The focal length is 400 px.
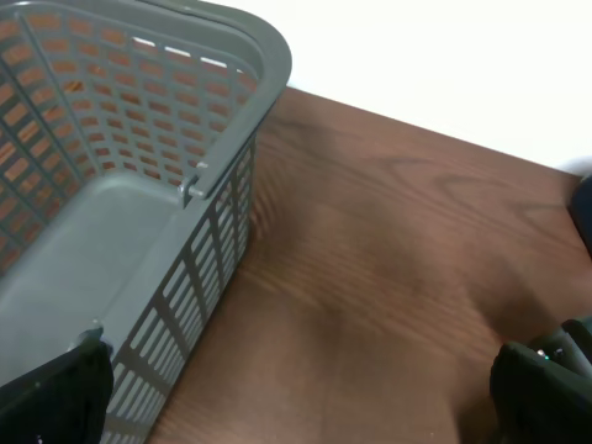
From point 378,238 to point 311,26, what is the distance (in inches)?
13.01

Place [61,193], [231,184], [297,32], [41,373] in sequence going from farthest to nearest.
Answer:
[297,32] → [61,193] → [231,184] → [41,373]

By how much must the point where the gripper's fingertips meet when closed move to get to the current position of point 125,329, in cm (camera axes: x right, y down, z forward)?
(-7.9, 1.6, 9.1)

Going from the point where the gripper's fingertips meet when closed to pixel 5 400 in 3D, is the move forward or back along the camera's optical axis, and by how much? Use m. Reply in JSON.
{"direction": "back", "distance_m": 0.029}

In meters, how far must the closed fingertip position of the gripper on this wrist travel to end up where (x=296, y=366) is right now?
0.37

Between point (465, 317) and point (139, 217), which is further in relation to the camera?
point (139, 217)

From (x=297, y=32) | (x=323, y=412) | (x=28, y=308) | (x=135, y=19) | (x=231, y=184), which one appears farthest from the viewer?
(x=297, y=32)

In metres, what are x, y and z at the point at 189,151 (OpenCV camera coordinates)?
(-0.122, -0.081, 0.461)

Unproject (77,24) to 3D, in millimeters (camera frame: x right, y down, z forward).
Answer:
(-203, -183, 369)

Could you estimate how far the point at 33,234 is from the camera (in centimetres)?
48.1

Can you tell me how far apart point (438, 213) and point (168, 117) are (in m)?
0.38

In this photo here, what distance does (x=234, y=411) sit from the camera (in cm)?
41.9

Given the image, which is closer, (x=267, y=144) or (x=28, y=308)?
(x=28, y=308)

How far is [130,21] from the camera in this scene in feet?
1.13

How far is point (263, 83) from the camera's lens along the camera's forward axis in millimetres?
272

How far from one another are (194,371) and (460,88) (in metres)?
0.52

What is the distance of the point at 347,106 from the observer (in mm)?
673

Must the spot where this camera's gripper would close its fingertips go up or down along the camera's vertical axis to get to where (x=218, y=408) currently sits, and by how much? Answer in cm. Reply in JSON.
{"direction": "down", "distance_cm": 16.3}

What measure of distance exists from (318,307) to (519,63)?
1.347ft

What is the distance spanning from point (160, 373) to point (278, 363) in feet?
0.53

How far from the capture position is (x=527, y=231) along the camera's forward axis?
0.55 m

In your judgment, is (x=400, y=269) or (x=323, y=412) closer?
(x=323, y=412)

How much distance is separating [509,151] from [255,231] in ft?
1.37

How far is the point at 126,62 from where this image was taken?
40.0 cm

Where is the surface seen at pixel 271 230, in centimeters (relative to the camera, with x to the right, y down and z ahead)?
(-3.2, 1.1, 54.0)

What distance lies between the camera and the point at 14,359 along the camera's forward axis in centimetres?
42.9

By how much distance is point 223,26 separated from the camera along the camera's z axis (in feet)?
1.04
